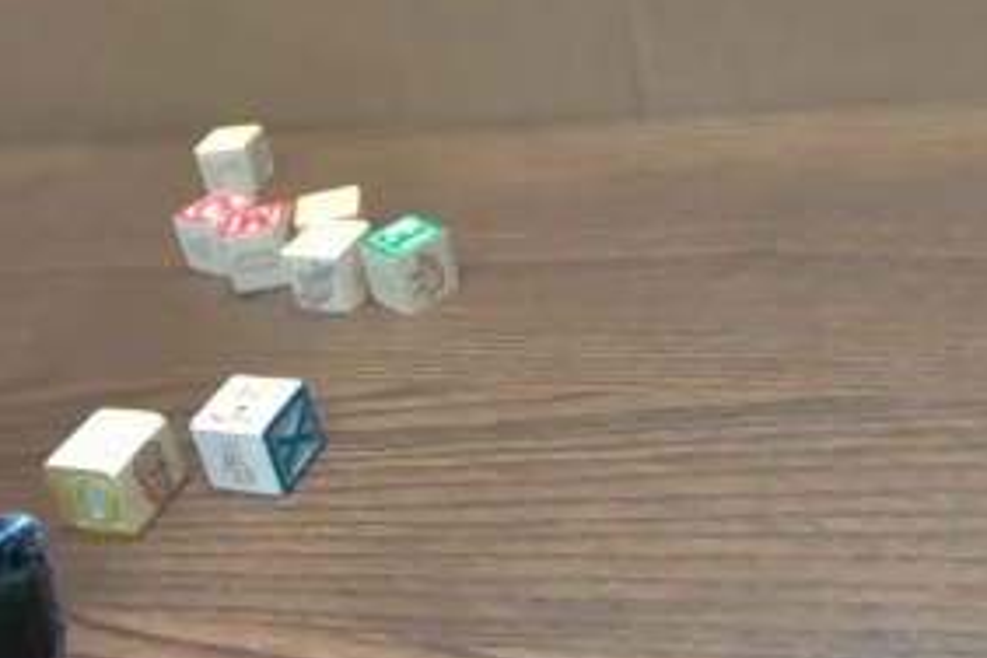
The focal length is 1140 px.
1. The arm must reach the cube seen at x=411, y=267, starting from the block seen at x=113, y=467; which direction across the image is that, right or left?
right
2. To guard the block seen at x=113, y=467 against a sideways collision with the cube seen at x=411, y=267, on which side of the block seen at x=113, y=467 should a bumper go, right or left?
right
